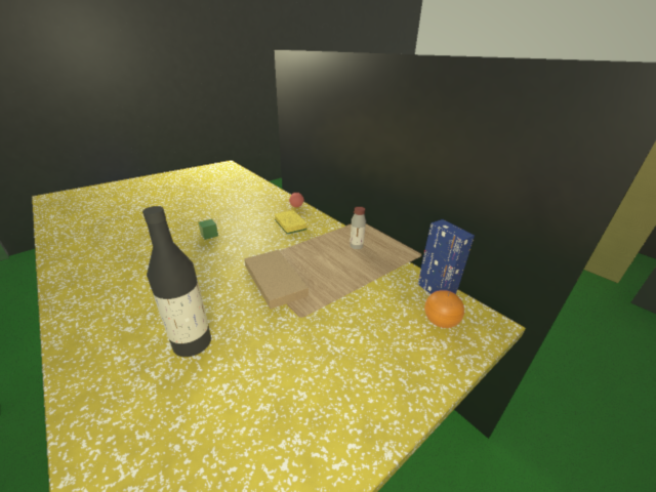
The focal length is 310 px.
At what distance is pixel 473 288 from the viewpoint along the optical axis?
1.147 metres

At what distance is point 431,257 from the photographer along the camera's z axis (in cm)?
76.4

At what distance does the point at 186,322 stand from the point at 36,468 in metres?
1.257

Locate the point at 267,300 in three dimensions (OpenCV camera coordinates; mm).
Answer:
(-144, 130, 744)

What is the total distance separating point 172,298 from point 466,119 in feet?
3.115

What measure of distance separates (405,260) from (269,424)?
22.79 inches

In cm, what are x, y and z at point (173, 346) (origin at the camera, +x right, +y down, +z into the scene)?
(-30.0, 19.6, 61.2)

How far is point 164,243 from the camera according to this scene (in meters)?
0.511

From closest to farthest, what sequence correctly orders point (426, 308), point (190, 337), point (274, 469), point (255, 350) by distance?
1. point (274, 469)
2. point (190, 337)
3. point (255, 350)
4. point (426, 308)

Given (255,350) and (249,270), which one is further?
(249,270)

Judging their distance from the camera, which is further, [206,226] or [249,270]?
[206,226]

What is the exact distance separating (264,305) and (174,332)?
21.3 cm

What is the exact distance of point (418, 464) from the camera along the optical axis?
1232 mm

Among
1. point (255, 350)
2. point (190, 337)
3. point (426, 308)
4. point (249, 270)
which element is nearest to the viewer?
point (190, 337)

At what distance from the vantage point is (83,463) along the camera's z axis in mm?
458

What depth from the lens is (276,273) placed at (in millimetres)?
813

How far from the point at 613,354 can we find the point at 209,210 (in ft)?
7.201

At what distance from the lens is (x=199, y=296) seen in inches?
23.15

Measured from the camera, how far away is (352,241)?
965 millimetres

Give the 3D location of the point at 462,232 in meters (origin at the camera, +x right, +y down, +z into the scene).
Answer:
(0.300, -0.031, 0.701)

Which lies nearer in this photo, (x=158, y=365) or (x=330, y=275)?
(x=158, y=365)

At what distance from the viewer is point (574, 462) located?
4.108 feet

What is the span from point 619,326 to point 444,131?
183.3 centimetres
